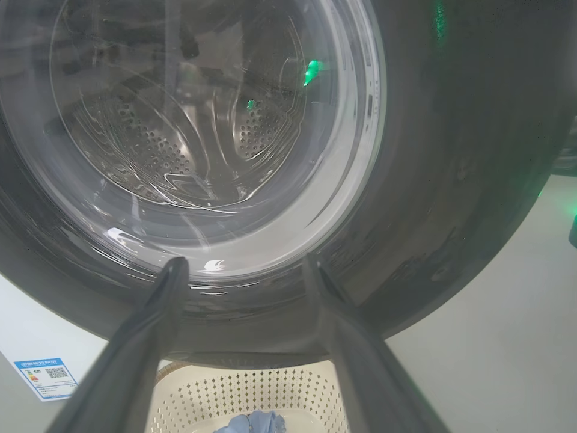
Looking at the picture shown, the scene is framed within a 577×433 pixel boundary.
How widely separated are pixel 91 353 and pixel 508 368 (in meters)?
0.693

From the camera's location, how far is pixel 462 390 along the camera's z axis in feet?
1.704

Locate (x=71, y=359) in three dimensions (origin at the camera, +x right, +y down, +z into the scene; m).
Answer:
(-0.300, 0.201, 0.373)

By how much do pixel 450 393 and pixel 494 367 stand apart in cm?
11.4

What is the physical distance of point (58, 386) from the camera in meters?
0.398

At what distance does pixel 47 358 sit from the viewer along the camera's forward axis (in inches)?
14.19

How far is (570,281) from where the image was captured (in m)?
0.774

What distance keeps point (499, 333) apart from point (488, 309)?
0.062 meters

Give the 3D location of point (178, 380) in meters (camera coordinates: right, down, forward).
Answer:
(-0.147, 0.223, 0.383)

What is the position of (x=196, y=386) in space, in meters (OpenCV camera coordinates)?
(-0.128, 0.239, 0.402)

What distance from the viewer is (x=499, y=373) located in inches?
21.73

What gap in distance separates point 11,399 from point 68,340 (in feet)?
0.725

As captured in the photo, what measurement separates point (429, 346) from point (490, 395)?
0.112 meters

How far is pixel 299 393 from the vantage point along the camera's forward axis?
17.68 inches

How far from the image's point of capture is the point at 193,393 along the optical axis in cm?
40.5

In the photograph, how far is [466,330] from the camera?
2.055 feet

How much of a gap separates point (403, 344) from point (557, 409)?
24.5 cm

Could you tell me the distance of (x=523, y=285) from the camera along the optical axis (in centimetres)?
75.3
